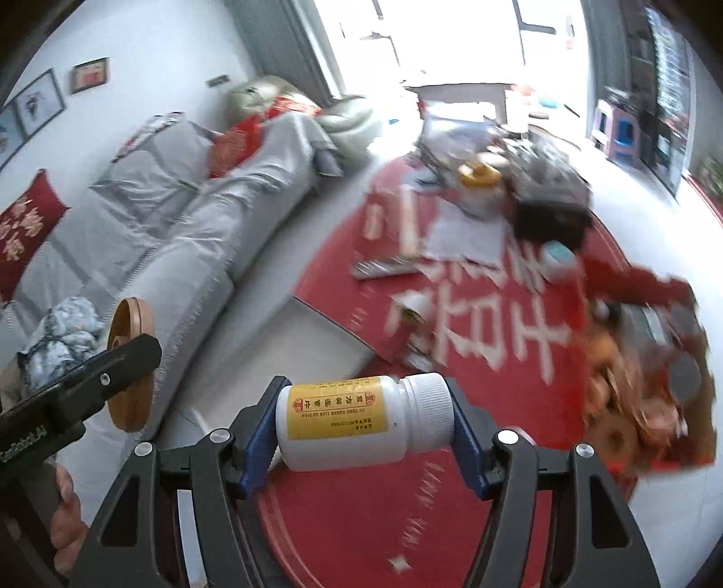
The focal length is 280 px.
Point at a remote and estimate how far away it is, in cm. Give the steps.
Location: (384, 267)
Endpoints: (351, 272), (419, 263)
Size in pixels = √((419 − 351)² + (272 − 263)²) = 69 px
Actual size ≈ 12.1 cm
Depth = focal length × actual size ÷ size in pixels = 280 × 12.1 ÷ 69 = 49.1 cm
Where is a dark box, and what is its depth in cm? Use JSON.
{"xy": [551, 217], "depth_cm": 38.2}
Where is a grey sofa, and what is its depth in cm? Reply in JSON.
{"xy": [181, 226], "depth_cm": 90.9}
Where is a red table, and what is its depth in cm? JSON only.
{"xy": [407, 520], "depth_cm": 24.9}
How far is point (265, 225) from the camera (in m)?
1.23
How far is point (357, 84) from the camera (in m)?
2.05
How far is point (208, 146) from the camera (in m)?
1.31
